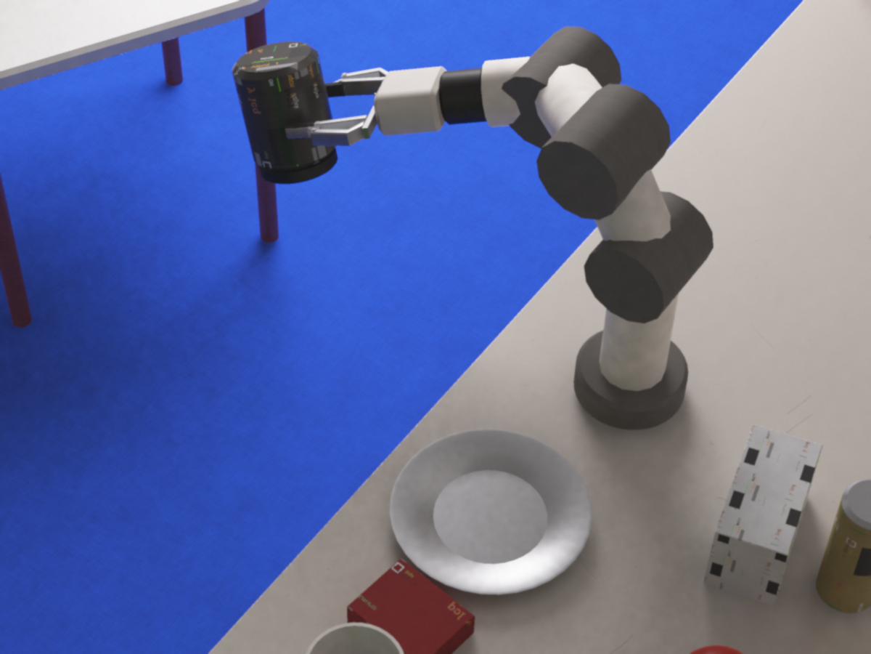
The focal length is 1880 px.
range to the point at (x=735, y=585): 1.7m
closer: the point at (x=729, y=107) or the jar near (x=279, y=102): The jar near (x=279, y=102)
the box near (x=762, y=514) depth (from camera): 1.6m
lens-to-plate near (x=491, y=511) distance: 1.7m
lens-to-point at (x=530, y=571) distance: 1.7m
